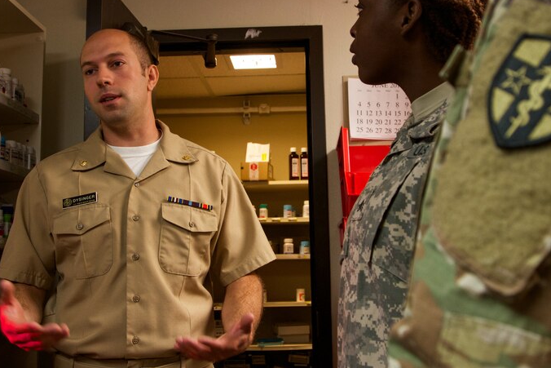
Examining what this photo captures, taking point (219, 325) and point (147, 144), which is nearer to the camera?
point (147, 144)

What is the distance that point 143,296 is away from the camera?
188 cm

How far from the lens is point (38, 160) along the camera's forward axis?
282cm

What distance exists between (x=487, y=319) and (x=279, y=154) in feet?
18.4

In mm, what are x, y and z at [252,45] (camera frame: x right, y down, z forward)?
(-128, -768, 3077)

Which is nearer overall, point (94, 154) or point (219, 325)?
point (94, 154)

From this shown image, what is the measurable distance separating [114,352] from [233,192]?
2.39ft

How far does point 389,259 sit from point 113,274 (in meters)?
1.12

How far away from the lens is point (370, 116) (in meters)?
2.92

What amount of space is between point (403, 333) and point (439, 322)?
4 cm

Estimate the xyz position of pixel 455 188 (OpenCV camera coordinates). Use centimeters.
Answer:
(15, 0, 47)

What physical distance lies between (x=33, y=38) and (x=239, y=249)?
1.70 m

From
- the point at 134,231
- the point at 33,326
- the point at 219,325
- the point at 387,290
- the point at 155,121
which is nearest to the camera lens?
the point at 387,290

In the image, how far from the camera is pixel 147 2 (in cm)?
313

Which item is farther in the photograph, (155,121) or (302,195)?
(302,195)

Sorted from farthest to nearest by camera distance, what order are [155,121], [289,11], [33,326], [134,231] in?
[289,11] → [155,121] → [134,231] → [33,326]

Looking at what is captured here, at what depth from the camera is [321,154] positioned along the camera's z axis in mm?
2931

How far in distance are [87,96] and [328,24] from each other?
1460 mm

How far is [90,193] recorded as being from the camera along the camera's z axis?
2.03 m

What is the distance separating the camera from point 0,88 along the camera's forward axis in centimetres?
255

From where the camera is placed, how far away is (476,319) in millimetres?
451

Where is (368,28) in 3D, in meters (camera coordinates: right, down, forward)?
(0.23, -0.39, 1.38)

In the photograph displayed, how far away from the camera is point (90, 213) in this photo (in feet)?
6.52
